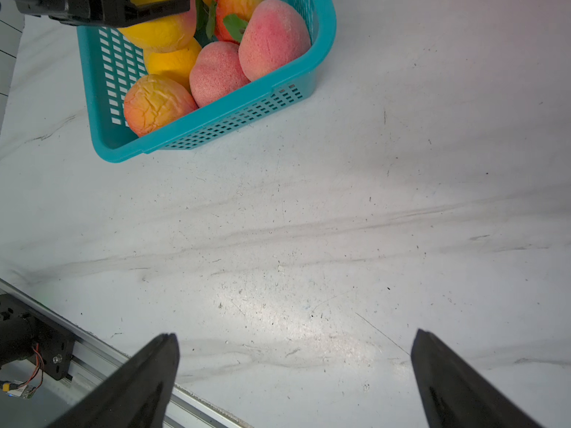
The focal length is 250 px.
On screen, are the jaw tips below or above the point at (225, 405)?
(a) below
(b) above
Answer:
(b)
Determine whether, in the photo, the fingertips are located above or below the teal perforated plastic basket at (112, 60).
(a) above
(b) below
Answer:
(b)
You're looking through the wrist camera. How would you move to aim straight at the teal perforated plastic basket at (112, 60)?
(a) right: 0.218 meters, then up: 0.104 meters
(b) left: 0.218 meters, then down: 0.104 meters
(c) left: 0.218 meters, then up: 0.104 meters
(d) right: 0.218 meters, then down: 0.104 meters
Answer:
(c)
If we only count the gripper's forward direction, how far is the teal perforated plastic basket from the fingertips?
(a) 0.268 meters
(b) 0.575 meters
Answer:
(a)
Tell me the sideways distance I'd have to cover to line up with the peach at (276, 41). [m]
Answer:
left: 0.018 meters
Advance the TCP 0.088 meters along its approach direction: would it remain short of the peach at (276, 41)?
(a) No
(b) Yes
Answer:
(b)
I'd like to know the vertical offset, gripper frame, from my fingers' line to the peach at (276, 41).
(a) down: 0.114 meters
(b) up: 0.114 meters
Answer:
(b)
